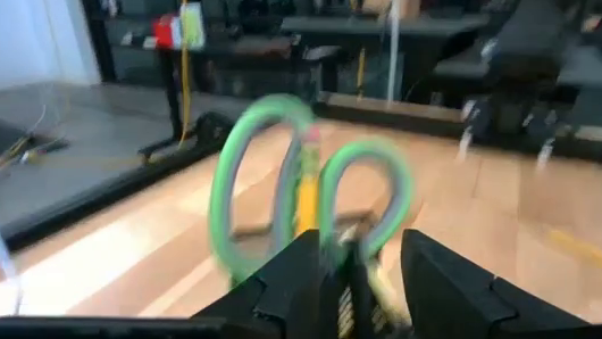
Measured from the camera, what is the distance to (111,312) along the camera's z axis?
0.854ft

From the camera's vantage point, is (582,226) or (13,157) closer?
(582,226)

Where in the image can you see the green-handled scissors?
[240, 172]

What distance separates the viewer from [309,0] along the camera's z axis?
105.2cm

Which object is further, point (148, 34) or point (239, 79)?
point (239, 79)

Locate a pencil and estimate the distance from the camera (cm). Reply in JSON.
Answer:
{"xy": [304, 188], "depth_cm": 13.6}

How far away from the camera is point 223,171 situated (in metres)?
0.14

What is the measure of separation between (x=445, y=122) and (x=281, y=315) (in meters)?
0.60

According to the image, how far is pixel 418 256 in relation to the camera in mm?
84

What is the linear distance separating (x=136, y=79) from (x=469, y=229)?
15.688ft

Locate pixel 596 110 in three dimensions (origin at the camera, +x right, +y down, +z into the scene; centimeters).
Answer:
(61.5, -12.2, 72.7)

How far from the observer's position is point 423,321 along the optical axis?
81 millimetres

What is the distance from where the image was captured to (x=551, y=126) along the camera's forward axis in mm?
540

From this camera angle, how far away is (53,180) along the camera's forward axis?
2.45m

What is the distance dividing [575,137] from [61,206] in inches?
26.34

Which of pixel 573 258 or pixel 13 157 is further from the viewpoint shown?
pixel 13 157

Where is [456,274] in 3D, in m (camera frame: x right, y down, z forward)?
(0.032, 0.021, 0.072)

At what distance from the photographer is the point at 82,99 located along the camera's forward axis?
14.162 feet

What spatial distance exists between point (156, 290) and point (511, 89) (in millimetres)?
519
